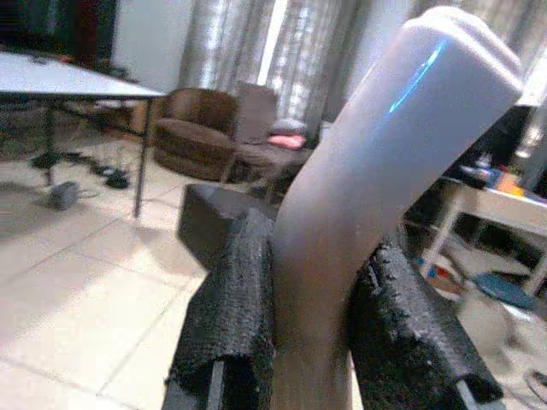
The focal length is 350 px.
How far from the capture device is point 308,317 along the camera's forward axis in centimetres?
7.4

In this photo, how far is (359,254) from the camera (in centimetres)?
6.8

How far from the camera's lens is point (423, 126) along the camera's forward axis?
0.06m

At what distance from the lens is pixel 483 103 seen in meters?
0.06

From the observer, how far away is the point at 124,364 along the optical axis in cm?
96.9

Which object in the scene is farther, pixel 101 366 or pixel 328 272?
pixel 101 366

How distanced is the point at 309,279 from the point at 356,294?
0.01m

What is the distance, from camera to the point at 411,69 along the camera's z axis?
0.06 meters

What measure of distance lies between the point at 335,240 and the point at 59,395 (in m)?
1.06

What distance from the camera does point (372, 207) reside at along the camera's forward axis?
0.07 m

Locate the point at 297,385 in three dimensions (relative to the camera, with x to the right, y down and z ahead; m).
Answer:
(0.005, 0.043, 0.080)

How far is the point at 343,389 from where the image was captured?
3.21 inches

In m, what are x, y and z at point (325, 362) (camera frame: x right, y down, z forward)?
(0.011, 0.036, 0.077)

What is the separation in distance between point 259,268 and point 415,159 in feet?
0.12

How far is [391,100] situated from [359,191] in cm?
1.8

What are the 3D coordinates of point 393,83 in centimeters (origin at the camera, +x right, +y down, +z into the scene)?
(2.2, -2.2, 6.5)

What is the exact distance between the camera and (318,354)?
0.250ft

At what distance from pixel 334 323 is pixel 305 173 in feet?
0.11

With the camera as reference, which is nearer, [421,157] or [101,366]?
[421,157]

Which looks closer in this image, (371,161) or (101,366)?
(371,161)
